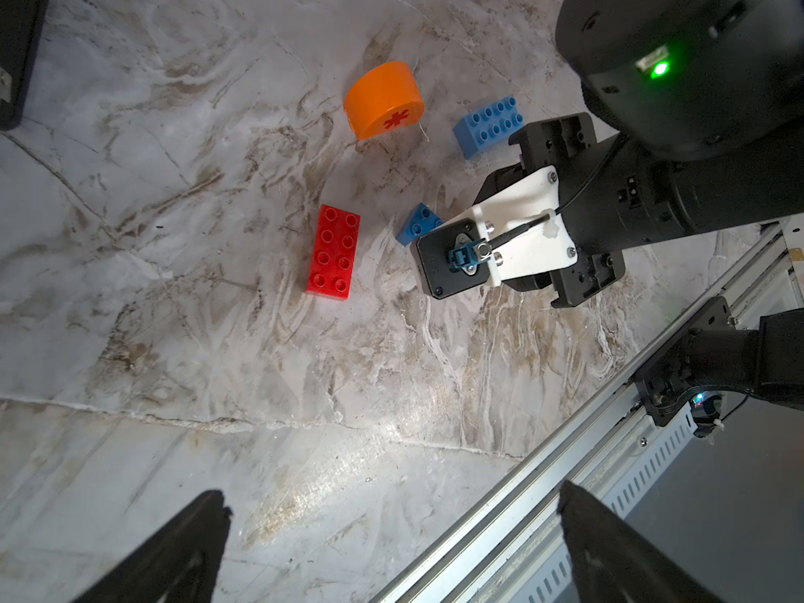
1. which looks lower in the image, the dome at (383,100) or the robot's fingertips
The robot's fingertips
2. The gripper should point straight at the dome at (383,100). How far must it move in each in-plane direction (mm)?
Left by 8 mm; up by 107 mm
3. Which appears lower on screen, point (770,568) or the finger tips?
Point (770,568)
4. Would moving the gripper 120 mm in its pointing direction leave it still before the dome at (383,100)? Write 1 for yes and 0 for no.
1
